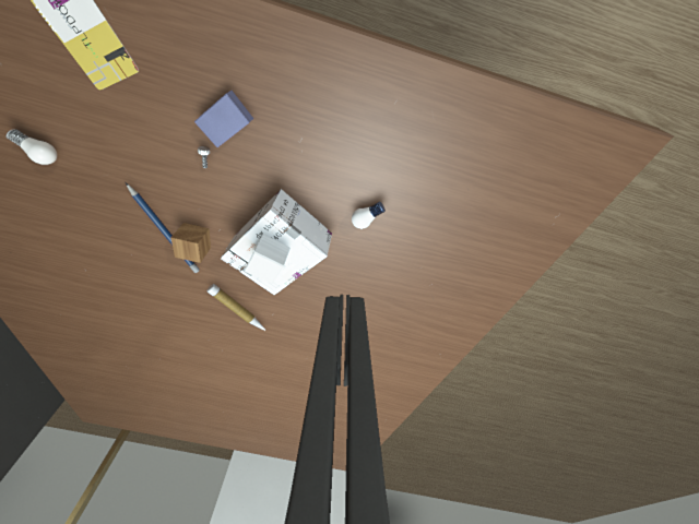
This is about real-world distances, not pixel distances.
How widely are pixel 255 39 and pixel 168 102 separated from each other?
0.113 meters

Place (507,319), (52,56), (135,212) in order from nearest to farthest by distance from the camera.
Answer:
(52,56)
(135,212)
(507,319)

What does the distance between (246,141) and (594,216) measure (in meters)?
0.397

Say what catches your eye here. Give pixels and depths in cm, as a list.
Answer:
- pen (157,222): 40.8 cm
- box (285,230): 34.8 cm
- cube (191,242): 39.1 cm
- block (224,119): 30.6 cm
- card (89,39): 28.5 cm
- bolt (203,152): 33.5 cm

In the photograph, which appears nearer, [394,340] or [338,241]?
[338,241]

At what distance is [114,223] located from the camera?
1.396ft

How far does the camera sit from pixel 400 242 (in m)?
0.404

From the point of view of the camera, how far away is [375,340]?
0.546 meters

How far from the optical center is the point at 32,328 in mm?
622

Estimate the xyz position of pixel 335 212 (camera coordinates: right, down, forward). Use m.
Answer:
(-0.017, -0.061, 0.382)

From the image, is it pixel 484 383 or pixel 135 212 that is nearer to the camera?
pixel 135 212

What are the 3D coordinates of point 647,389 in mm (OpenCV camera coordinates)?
(1975, 844, 2076)

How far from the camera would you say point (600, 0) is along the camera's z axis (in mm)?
868

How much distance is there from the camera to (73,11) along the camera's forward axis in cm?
27.2

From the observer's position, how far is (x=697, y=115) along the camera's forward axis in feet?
3.368

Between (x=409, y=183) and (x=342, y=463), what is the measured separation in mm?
966

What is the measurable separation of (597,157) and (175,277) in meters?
0.563

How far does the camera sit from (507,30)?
92.8 centimetres
